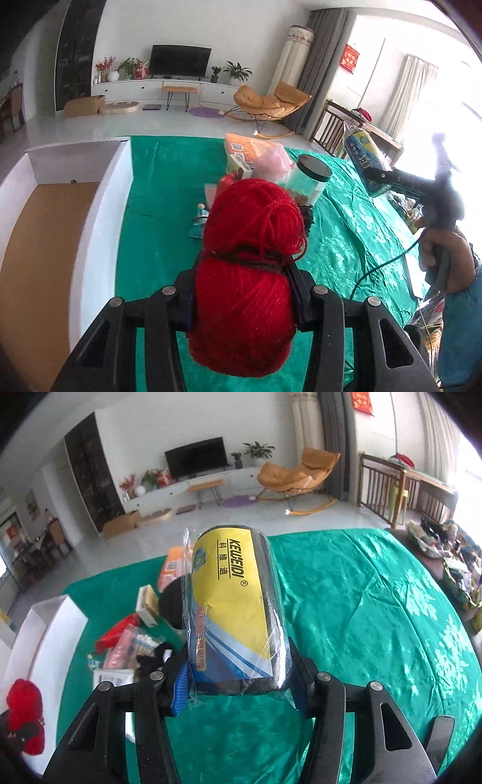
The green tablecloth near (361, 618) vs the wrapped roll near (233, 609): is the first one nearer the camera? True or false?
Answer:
false
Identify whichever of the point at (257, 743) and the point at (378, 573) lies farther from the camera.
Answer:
point at (378, 573)
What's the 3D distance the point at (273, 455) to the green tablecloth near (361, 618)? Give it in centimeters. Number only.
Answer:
270.7
